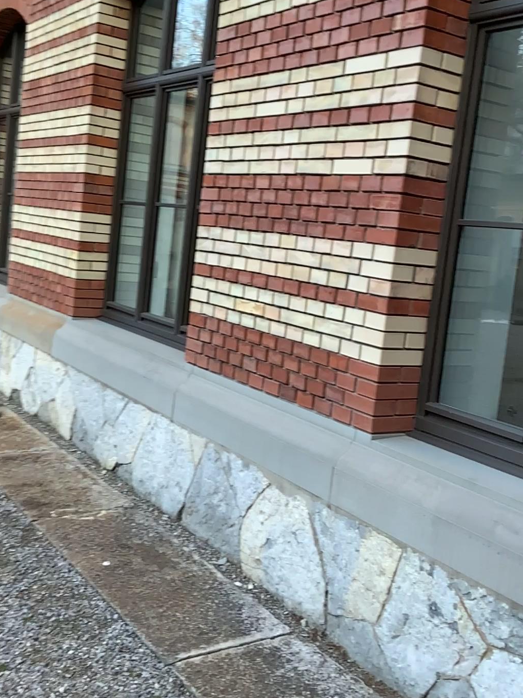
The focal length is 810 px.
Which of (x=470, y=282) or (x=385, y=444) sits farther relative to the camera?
(x=470, y=282)

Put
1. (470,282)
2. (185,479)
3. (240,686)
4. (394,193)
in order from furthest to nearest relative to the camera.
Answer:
(185,479) > (470,282) > (394,193) > (240,686)

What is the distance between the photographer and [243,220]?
4.11m

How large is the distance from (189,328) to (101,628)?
1.74 metres

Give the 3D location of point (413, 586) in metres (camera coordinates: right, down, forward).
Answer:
(0.55, 0.85, 3.03)

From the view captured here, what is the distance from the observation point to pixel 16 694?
9.04ft

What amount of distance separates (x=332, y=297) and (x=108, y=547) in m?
1.62

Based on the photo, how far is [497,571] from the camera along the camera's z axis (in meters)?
2.72

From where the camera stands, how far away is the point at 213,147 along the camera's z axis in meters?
4.33

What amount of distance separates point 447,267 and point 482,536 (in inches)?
48.0

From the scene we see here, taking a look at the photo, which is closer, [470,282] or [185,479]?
[470,282]

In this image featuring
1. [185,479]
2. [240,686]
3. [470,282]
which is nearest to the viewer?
[240,686]

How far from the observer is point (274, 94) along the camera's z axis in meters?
3.89

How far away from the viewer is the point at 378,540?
10.4 feet

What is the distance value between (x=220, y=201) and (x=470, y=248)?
54.4 inches

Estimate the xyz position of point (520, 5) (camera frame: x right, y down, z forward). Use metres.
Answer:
(0.98, -1.29, 3.03)

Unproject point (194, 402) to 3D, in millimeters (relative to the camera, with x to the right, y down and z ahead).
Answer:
(-356, 276, 4295)

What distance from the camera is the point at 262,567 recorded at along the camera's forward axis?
377cm

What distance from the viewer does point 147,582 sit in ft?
12.0

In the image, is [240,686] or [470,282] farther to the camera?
[470,282]

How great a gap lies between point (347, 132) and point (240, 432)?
150 centimetres

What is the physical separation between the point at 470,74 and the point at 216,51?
5.32 feet

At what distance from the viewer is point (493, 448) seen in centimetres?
313
